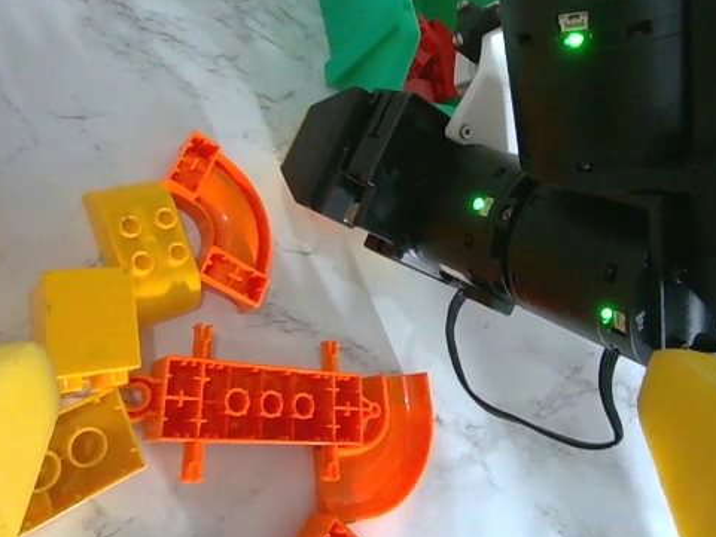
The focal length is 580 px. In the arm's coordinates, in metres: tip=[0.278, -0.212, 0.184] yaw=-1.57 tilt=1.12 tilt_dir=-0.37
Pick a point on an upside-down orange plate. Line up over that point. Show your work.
Upside-down orange plate: pixel (262, 414)
Going straight down, the gripper lands at: (90, 435)
Gap right in the image ≈ 0.067 m
Gap up in the image ≈ 0.012 m
Image right, in the arm's axes = (cos(yaw), sin(yaw)) = (cos(-1.57), sin(-1.57)) = (0.001, -1.000)
Image up, in the arm's axes = (-sin(yaw), cos(yaw)) = (1.000, 0.001)
Move = gap right * image right + gap up * image up = 0.067 * (0.001, -1.000) + 0.012 * (1.000, 0.001) = (0.012, -0.067) m
Goal = tip + move = (0.278, -0.212) + (0.012, -0.067) = (0.290, -0.279) m
Length of the move = sqrt(0.012^2 + (-0.067)^2) = 0.068 m
Lined up before the move (within 0.02 m)? 0.068 >= 0.02, so no
